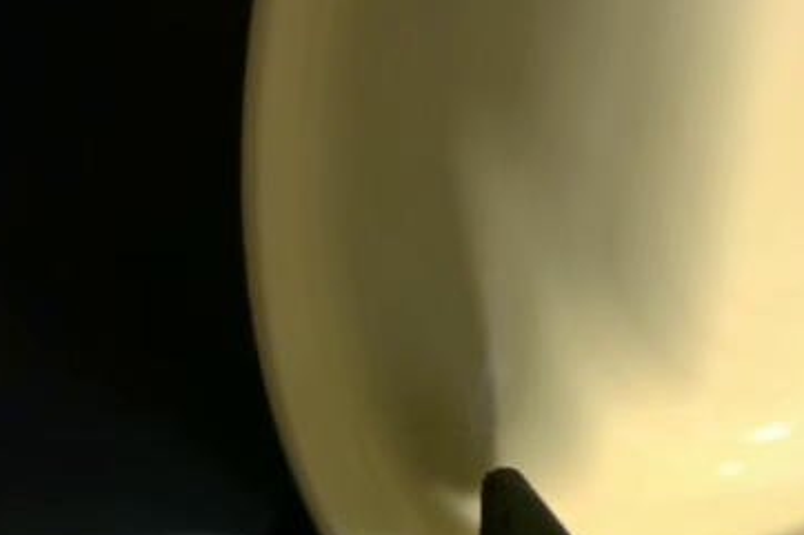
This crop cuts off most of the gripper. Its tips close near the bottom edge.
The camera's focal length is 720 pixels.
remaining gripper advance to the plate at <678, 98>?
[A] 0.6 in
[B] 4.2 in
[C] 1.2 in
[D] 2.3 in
C
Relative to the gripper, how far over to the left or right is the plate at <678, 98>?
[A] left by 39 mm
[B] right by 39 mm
B
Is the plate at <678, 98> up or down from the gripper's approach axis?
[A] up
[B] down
A
